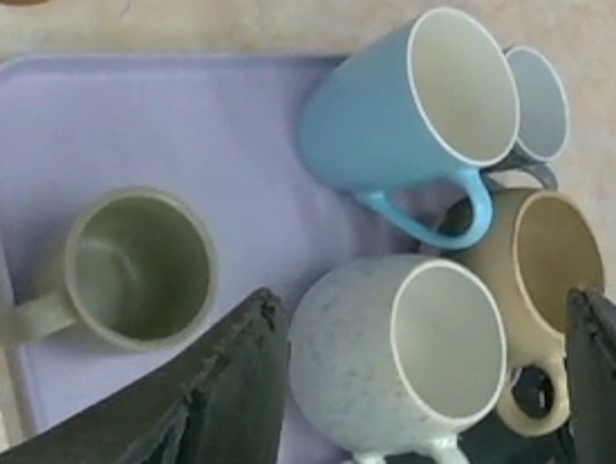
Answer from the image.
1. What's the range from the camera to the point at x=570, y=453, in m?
roughly 0.562 m
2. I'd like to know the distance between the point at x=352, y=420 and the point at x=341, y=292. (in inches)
roughly 2.4 in
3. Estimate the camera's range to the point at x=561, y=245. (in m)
roughly 0.488 m
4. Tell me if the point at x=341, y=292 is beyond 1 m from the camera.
no
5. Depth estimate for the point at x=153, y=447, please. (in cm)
roughly 8.2 cm
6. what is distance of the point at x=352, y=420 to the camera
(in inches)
roughly 16.0 in
